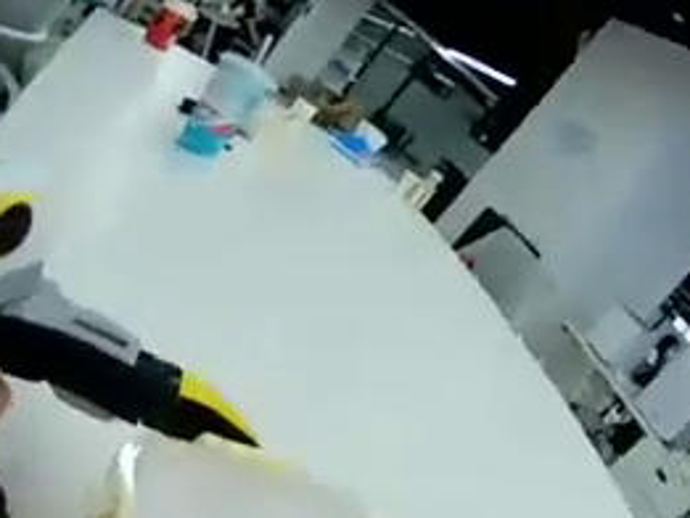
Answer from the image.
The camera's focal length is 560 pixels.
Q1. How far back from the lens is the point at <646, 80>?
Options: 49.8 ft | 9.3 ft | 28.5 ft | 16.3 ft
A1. 9.3 ft

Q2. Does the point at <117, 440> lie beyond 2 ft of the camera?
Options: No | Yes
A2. No

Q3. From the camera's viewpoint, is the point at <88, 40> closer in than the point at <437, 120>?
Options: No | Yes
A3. Yes

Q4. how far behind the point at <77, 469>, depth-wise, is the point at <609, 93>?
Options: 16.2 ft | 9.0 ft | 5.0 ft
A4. 9.0 ft

